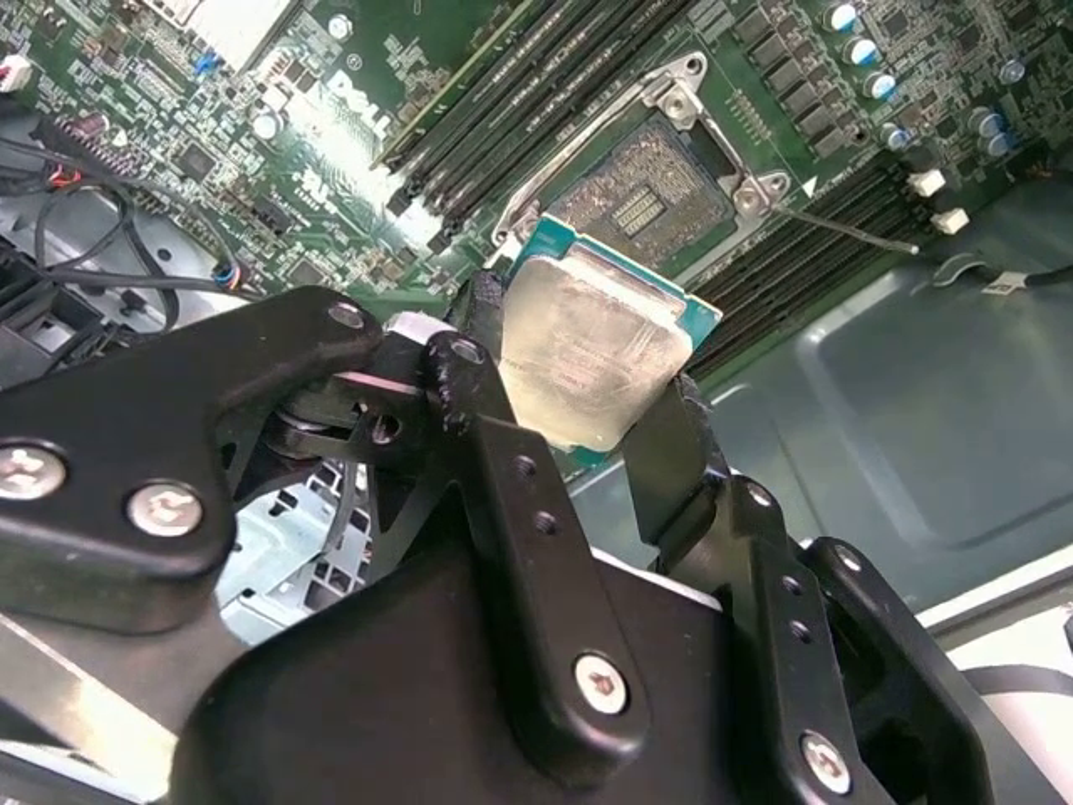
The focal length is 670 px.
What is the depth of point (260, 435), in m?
0.10
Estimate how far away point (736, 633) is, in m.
0.09
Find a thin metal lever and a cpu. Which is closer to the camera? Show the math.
Thin metal lever: pixel (847, 225), depth ≈ 26.2 cm
Cpu: pixel (589, 351), depth ≈ 14.5 cm
Compare the depths: 14.5 < 26.2
Closer: cpu
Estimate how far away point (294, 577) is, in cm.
29.4
